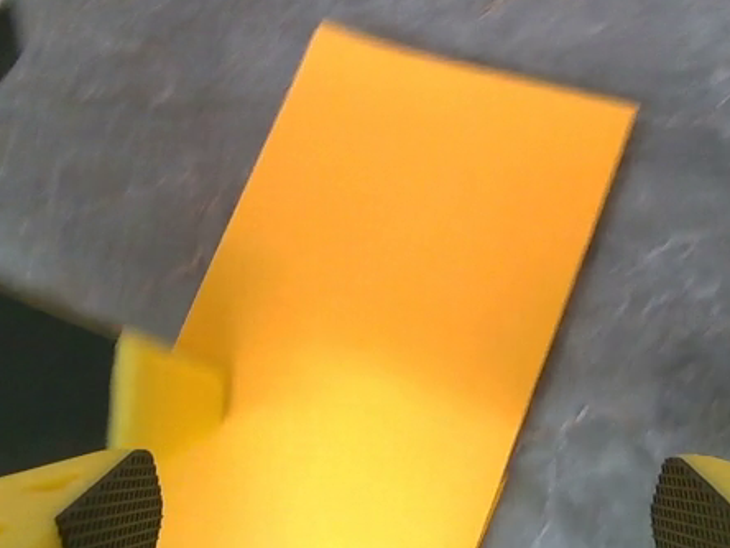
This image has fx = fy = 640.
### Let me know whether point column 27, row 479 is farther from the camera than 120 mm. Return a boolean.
false

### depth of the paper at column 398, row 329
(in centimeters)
18.2

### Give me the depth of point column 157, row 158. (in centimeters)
24.2

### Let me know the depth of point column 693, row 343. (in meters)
0.149

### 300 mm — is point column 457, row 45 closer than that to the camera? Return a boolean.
true

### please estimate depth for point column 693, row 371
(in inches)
5.8

